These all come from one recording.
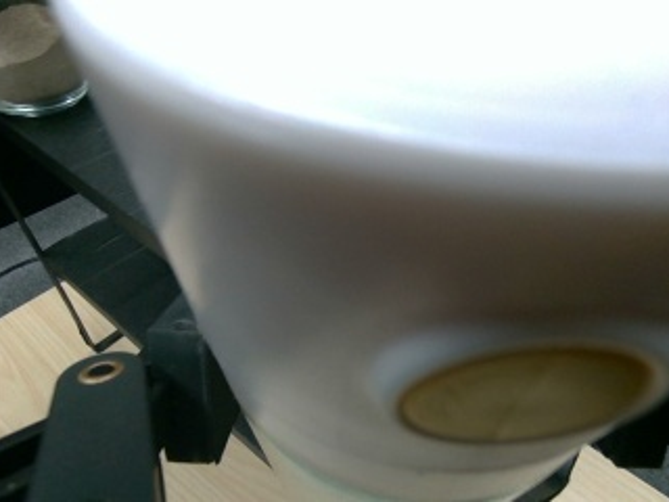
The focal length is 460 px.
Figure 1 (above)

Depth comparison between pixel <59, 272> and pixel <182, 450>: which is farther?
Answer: Pixel <59, 272>.
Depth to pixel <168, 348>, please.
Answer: Roughly 0.077 m.
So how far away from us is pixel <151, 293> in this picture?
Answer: Roughly 0.373 m.
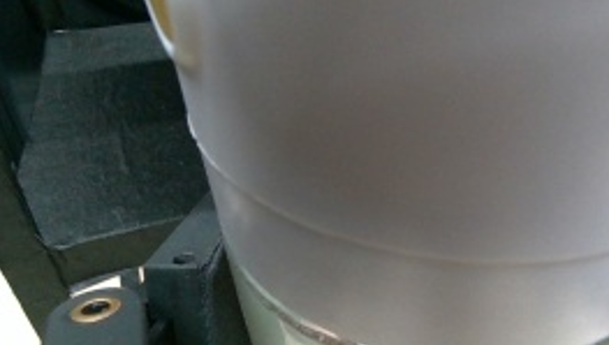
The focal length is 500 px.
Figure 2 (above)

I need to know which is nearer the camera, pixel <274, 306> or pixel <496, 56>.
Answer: Pixel <496, 56>.
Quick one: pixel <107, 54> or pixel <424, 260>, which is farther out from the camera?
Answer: Pixel <107, 54>.
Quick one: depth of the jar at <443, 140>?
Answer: Roughly 0.042 m.
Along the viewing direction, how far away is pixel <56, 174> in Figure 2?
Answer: Roughly 0.184 m.
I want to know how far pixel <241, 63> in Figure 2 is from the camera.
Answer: Roughly 0.048 m.
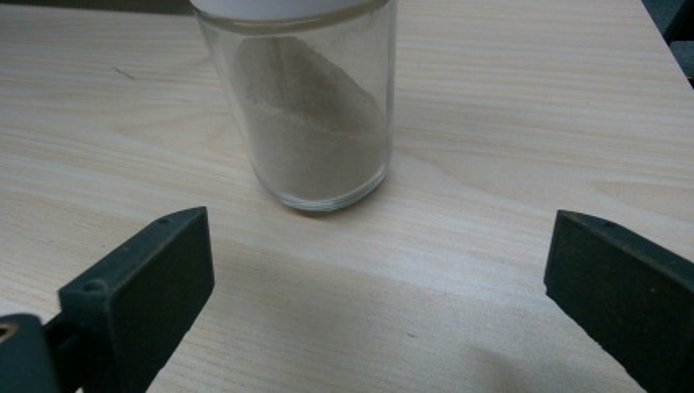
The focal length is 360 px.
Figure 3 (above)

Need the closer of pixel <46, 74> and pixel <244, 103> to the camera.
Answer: Pixel <244, 103>.
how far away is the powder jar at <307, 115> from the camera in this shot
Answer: Roughly 0.135 m.
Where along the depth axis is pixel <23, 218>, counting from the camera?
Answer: Roughly 0.188 m.
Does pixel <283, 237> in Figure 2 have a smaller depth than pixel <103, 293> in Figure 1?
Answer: Yes.
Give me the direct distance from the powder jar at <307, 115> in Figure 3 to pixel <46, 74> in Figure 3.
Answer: Roughly 0.290 m.
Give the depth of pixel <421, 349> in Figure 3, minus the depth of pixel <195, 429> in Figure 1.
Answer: 0.056 m.
